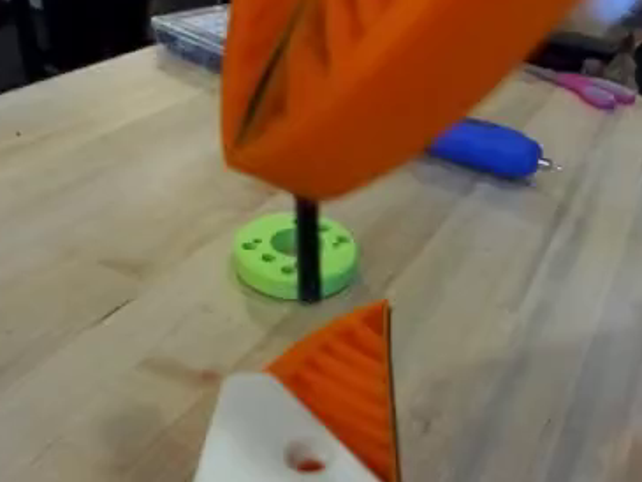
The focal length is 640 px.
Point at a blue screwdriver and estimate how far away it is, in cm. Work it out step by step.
Pixel: (484, 145)
Edges: (489, 172), (502, 125)
Size in the image = sqrt((502 - 489)^2 + (172 - 125)^2) = 49 px
Actual size ≈ 4.6 cm
Depth = focal length * actual size / size in the image = 640 * 4.6 / 49 = 60.1 cm
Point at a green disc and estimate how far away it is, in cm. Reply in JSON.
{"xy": [264, 257], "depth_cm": 44.8}
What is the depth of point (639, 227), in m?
0.595
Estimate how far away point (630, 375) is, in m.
0.430
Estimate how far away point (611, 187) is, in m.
0.655
